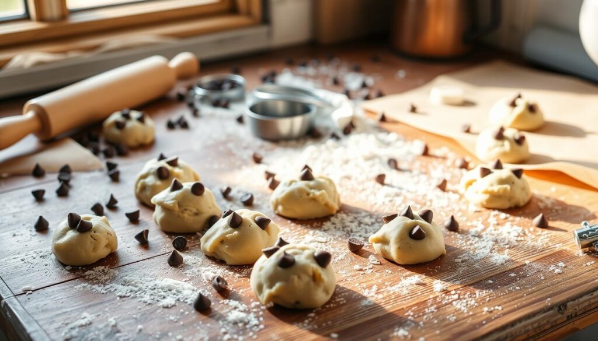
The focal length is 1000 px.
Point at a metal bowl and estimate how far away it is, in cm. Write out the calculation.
Location: (280, 119)
Edge pixels: (247, 119), (312, 118)
Size in pixels = √((312 - 247)² + (119 - 118)²) = 65 px
True size ≈ 5.1 cm
Depth = focal length × true size / size in pixels = 1000 × 5.1 / 65 = 78.5 cm
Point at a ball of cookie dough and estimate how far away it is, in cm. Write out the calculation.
Location: (294, 276)
Edge pixels: (251, 275), (335, 278)
Size in pixels = √((335 - 251)² + (278 - 275)²) = 84 px
True size ≈ 4.9 cm
Depth = focal length × true size / size in pixels = 1000 × 4.9 / 84 = 58.3 cm
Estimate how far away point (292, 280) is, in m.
0.576
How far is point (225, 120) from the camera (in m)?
0.828
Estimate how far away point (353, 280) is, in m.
0.608
